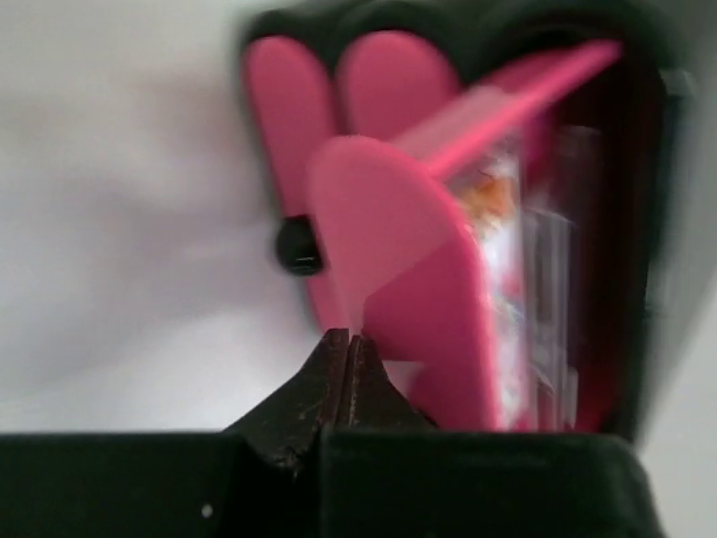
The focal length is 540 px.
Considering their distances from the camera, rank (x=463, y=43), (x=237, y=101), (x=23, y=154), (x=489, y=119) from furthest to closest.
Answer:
(x=237, y=101) > (x=23, y=154) > (x=463, y=43) > (x=489, y=119)

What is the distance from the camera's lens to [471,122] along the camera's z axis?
4.49 inches

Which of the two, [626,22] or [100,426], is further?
[100,426]

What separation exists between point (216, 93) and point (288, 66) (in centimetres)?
4.7

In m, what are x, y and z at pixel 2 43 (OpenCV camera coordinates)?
(-0.115, -0.073, 0.177)

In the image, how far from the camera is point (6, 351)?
0.648 feet

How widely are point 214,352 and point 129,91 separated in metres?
0.127

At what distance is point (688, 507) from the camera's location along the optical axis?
21.68 inches

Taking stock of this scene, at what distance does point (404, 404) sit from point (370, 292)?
4.4cm

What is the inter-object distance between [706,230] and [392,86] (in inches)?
6.06

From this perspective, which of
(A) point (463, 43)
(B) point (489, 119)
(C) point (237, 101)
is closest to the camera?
(B) point (489, 119)

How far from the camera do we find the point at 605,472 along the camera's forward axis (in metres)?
0.032

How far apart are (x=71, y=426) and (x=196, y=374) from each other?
0.060m

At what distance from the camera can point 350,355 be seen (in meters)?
0.122

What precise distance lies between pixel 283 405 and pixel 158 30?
0.599ft

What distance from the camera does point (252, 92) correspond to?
0.234 meters

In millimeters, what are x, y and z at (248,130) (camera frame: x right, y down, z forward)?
(-52, -65, 257)

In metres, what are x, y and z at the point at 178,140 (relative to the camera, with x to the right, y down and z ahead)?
(-0.076, -0.055, 0.231)

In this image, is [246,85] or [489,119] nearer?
[489,119]

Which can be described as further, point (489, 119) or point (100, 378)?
point (100, 378)

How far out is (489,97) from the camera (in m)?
0.124

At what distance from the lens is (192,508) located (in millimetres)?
32

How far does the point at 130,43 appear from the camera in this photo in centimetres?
20.7
